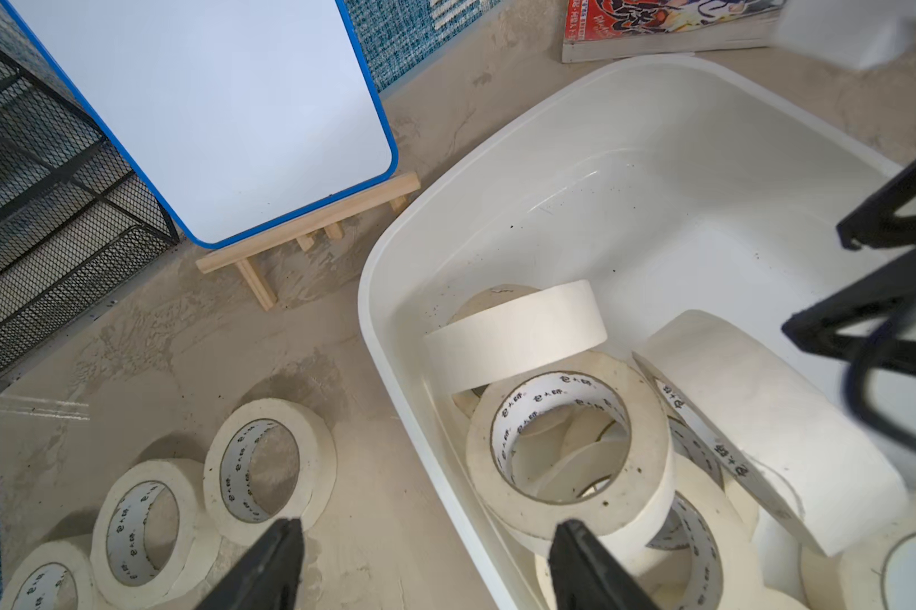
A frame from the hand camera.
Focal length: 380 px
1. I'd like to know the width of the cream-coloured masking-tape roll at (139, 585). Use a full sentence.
The estimated width of the cream-coloured masking-tape roll at (139, 585) is 114 millimeters.
